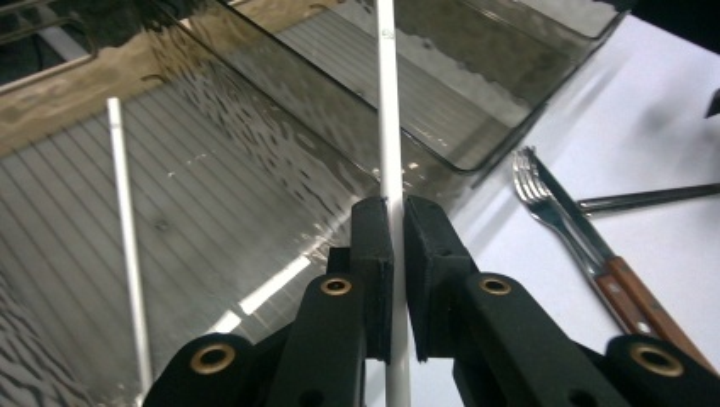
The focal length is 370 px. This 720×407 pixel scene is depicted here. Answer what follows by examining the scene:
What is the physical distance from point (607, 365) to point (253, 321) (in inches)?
7.08

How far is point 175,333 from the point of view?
194mm

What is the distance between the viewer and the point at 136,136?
0.260 m

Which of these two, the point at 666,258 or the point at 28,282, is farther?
the point at 666,258

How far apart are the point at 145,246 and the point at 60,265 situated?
0.142ft

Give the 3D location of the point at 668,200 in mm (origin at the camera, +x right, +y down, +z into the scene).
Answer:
(253, -2, 300)

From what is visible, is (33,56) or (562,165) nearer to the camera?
(33,56)

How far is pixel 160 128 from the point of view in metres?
0.267

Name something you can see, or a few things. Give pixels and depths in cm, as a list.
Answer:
- chopstick (389, 128): 12.2 cm

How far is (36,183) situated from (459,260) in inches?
10.75

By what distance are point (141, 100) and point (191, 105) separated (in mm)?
37

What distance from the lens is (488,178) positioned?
0.941 feet

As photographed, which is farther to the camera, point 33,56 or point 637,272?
point 637,272

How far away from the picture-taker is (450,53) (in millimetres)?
320

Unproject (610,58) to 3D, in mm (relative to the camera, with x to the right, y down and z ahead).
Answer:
(280, -163, 409)

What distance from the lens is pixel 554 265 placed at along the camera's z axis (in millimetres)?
253

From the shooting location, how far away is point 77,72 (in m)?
0.252

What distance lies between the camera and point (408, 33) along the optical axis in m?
0.339
